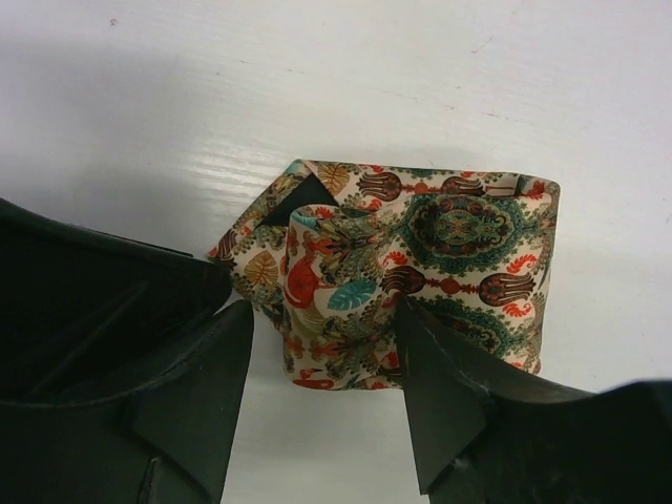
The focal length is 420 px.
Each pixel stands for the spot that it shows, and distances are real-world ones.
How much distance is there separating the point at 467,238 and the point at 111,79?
0.496ft

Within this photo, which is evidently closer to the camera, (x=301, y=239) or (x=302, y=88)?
(x=301, y=239)

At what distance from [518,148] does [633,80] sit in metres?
0.061

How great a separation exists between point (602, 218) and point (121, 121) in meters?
0.211

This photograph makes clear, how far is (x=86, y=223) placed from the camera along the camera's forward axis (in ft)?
0.552

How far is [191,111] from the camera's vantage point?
0.552ft

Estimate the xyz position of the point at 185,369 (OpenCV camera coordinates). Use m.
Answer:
(-0.032, 0.024, 0.086)

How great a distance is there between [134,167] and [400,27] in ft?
0.408

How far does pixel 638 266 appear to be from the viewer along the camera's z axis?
188mm

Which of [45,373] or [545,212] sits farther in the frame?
[545,212]

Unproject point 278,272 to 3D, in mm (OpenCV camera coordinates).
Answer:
(-23, 7, 161)

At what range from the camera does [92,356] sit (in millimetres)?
97

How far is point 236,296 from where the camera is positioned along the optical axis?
170 millimetres

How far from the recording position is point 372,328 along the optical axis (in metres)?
0.143

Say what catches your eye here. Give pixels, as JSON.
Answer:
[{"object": "rolled tie", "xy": [410, 268]}]

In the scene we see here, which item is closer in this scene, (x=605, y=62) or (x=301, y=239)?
(x=301, y=239)

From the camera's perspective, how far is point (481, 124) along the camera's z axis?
0.178 metres

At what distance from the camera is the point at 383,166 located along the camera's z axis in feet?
0.546
